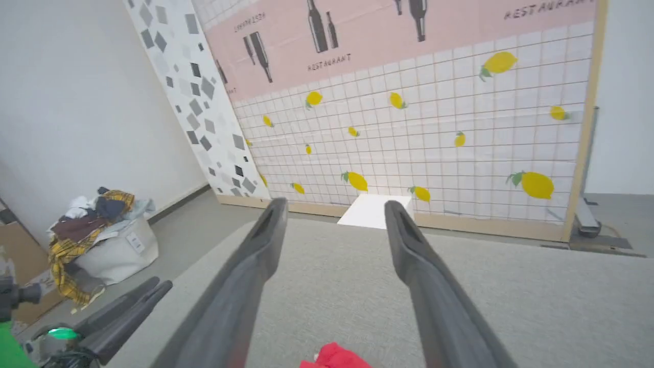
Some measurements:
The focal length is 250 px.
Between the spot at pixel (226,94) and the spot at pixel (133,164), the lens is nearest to the spot at pixel (226,94).
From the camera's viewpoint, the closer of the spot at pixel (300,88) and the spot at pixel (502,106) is the spot at pixel (502,106).
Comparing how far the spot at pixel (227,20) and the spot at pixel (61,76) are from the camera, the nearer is the spot at pixel (227,20).
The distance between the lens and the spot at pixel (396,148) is 35.2 inches.
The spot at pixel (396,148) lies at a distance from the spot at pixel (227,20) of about 33.0 inches.
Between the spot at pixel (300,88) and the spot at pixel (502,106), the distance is 26.4 inches.
